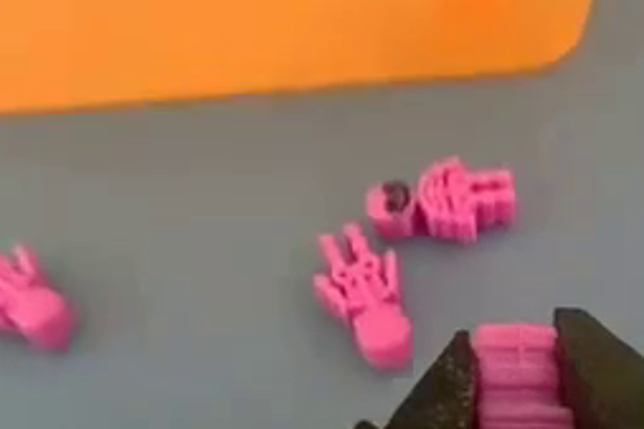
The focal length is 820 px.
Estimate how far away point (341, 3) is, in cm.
20.6
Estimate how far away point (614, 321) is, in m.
0.18
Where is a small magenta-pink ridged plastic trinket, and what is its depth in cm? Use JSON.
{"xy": [6, 303], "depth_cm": 18.6}
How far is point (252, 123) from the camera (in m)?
0.23
